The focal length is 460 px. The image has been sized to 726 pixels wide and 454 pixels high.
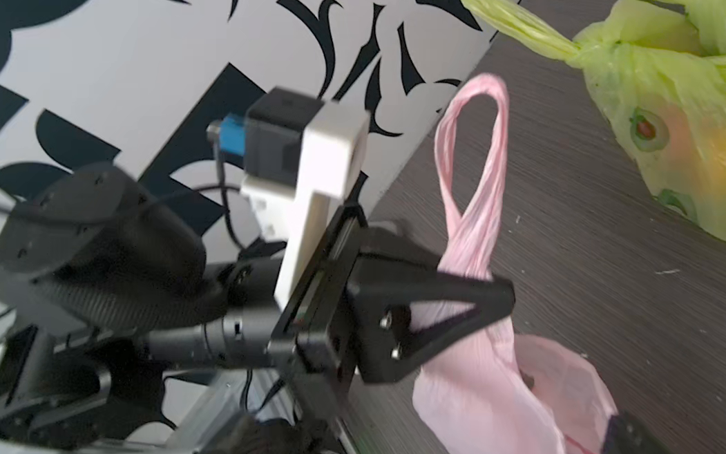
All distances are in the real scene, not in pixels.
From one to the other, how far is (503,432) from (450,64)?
67.3 centimetres

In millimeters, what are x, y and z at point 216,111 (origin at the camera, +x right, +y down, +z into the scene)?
(-191, -149, 659)

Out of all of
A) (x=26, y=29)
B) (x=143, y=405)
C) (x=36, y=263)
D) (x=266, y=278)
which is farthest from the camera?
(x=26, y=29)

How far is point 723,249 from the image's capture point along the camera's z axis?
400mm

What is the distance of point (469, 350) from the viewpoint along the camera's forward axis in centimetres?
24.3

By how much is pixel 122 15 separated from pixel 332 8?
0.839 ft

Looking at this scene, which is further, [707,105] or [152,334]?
[707,105]

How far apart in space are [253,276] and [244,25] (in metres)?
0.46

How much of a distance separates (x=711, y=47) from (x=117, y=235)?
0.45m

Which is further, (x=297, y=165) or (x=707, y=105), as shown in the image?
(x=707, y=105)

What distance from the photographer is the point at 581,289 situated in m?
0.49

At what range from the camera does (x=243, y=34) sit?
0.63 m

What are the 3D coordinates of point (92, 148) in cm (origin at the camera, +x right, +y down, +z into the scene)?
(-31.3, -9.3, 61.3)

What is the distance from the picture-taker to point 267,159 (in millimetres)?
199

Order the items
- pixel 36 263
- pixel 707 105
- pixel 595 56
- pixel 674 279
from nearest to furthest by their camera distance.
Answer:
pixel 36 263 < pixel 707 105 < pixel 595 56 < pixel 674 279

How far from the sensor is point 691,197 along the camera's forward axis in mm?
378

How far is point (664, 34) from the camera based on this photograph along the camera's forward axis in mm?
357

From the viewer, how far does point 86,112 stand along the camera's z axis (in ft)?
1.95

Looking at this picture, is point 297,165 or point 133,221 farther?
point 133,221

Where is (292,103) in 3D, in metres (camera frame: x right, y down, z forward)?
(-0.029, -0.050, 0.203)

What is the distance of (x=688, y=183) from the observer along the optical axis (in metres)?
0.37

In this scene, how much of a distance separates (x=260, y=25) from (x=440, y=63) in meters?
0.31

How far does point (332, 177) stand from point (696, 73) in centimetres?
31.6
